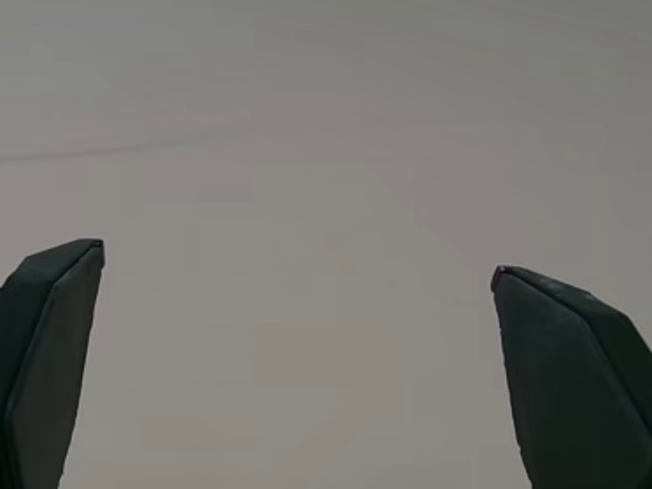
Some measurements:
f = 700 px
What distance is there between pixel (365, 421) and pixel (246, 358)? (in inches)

2.1

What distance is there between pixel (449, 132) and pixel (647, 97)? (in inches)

5.7

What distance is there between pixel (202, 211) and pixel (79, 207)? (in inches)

2.6

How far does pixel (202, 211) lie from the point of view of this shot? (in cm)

35.5

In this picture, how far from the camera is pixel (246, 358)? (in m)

0.267

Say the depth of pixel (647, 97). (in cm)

47.7

